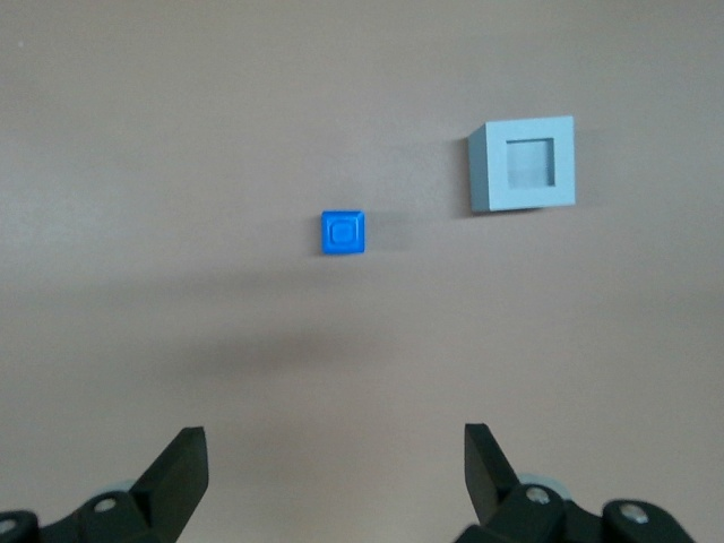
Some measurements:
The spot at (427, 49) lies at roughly 51 cm from the camera.
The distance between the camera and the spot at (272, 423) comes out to 56 cm.
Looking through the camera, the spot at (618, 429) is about 57 cm away.
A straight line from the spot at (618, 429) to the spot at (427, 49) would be 54 cm long.
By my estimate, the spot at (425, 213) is 53 cm from the camera.
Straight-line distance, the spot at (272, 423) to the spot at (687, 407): 54 cm.
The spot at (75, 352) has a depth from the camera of 55 cm.
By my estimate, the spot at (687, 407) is 57 cm from the camera.
